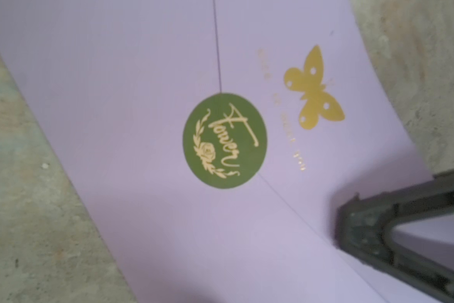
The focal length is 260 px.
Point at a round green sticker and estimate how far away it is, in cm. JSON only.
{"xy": [225, 141], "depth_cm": 9.4}
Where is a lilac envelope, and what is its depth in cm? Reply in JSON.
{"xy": [102, 27], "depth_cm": 8.2}
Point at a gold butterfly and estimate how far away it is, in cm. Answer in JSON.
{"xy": [300, 80], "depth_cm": 10.1}
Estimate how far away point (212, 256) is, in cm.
9.5
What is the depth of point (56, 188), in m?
0.080
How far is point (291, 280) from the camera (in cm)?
10.2
